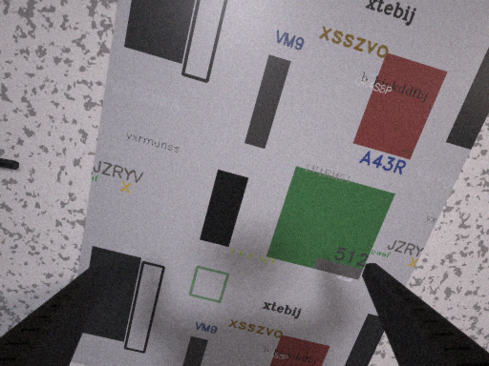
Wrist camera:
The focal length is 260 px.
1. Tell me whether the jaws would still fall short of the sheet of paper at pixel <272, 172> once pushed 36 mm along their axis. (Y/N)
Y
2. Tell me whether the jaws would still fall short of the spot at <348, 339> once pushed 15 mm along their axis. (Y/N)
Y
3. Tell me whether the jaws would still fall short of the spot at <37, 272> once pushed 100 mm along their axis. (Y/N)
N
